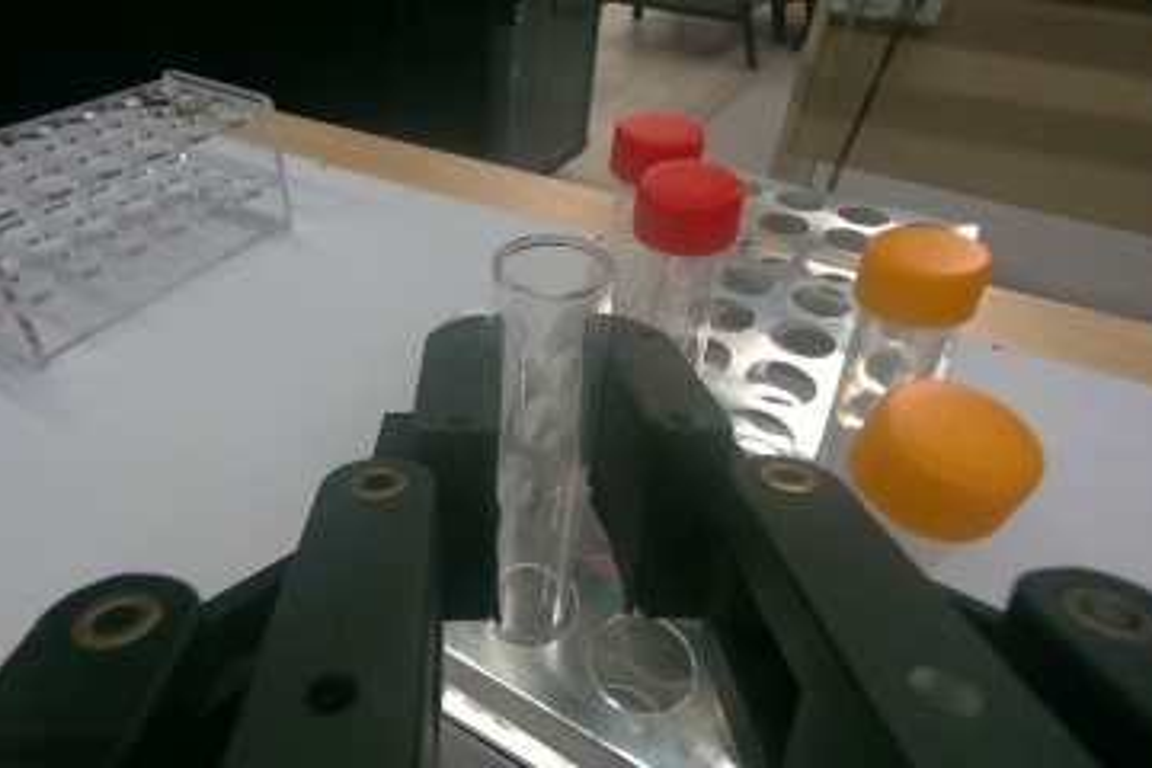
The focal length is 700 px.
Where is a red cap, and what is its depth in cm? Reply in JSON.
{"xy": [689, 203], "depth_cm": 13.2}
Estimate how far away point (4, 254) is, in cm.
26.9
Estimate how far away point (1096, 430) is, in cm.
28.4
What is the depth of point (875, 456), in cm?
9.5
